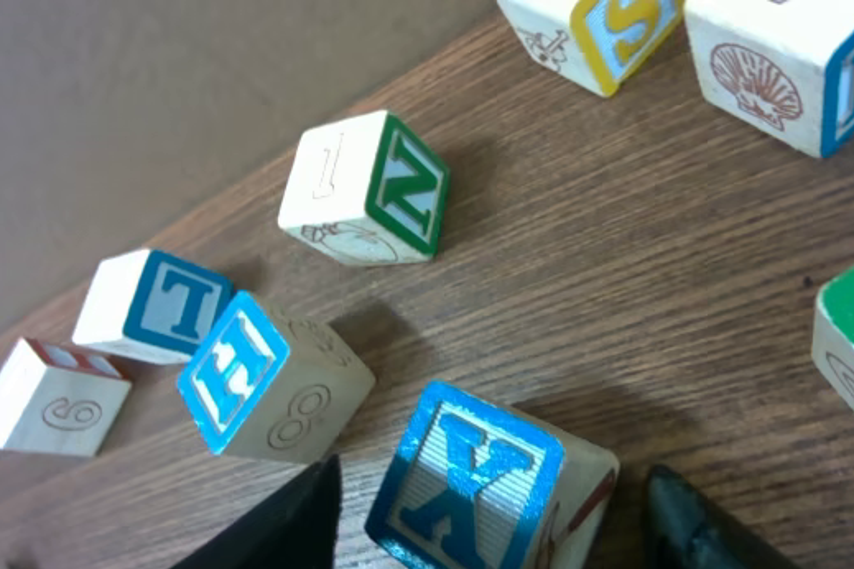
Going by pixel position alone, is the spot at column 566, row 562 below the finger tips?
Yes.

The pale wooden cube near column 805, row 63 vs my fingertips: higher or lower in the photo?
In the photo, the pale wooden cube near column 805, row 63 appears higher than the fingertips.

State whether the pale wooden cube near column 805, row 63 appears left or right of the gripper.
Right, as far as I can tell.

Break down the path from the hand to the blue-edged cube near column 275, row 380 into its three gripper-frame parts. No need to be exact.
The fingertips need to go 5 cm left, 0 cm up and 3 cm forward.

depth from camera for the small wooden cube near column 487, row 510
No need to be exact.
Somewhere near 8 cm.

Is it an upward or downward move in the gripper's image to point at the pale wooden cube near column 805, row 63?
Head up to aim at the pale wooden cube near column 805, row 63.

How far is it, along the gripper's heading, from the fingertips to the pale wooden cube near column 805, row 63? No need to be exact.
2 cm more.

